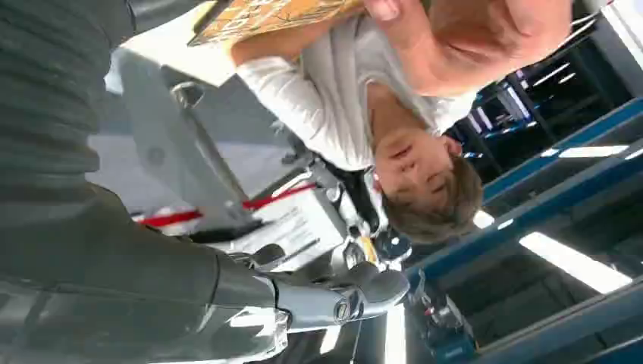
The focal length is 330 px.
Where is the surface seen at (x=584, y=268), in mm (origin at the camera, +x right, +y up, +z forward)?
(1887, -601, 2330)

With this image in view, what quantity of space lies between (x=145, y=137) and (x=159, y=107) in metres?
0.160

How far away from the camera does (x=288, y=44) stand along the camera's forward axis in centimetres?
62.2

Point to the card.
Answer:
[266, 14]

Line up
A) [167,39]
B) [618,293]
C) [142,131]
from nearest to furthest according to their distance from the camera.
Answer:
[167,39], [142,131], [618,293]

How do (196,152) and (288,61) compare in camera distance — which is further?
(196,152)

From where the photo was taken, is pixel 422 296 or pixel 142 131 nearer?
pixel 142 131

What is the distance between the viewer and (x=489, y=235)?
368.5 cm

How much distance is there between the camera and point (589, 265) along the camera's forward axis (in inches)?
91.65

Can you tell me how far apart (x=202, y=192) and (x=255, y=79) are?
90.4 cm

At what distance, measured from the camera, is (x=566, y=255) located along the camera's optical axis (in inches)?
102.35

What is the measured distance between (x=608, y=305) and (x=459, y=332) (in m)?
0.865

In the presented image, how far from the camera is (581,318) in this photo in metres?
1.947

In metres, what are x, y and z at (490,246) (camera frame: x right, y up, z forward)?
(1.928, -0.713, 3.725)

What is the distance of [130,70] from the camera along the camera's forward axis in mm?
1490

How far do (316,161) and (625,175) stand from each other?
11.248 ft

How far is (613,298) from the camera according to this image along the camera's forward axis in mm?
1917

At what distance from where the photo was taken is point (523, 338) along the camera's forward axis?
6.591 feet
